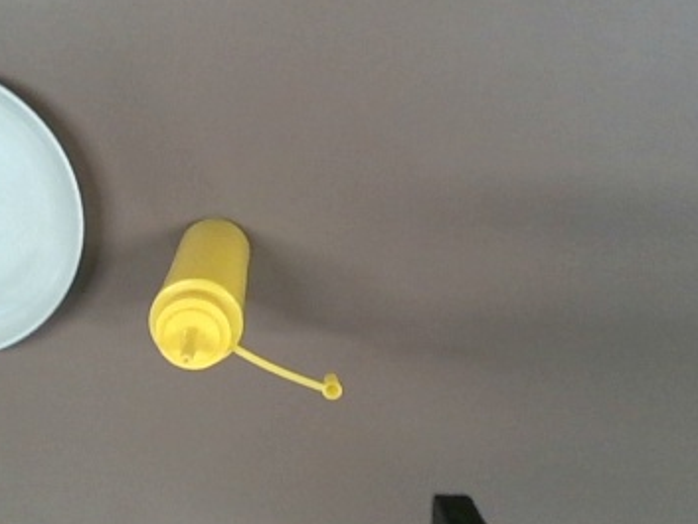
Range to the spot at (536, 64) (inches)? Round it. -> 19 inches
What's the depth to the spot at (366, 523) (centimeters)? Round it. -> 59 centimeters
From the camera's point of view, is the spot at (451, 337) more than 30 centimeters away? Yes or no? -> yes
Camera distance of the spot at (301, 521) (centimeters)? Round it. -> 58 centimeters
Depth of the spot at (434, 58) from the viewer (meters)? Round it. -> 0.49 meters
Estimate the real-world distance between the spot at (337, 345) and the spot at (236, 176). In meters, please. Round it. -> 0.14 meters
